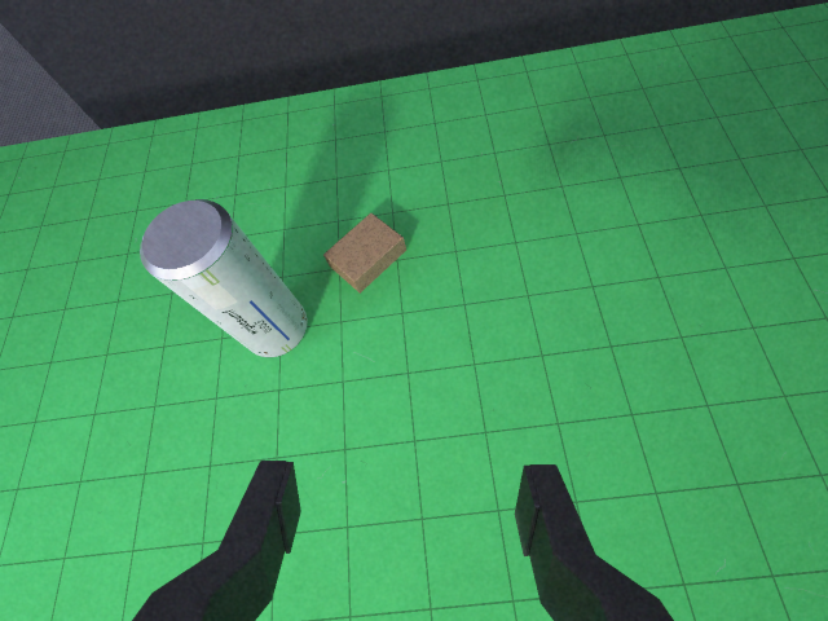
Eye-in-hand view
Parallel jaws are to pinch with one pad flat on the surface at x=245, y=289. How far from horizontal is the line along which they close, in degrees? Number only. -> 0
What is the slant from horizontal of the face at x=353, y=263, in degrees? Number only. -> 0
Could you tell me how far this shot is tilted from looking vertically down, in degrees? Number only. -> 26
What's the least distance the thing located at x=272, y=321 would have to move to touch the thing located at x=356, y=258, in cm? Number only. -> 4.0
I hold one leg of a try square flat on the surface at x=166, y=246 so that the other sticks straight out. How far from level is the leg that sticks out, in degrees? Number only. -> 90
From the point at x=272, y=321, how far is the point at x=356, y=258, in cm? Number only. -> 8.8
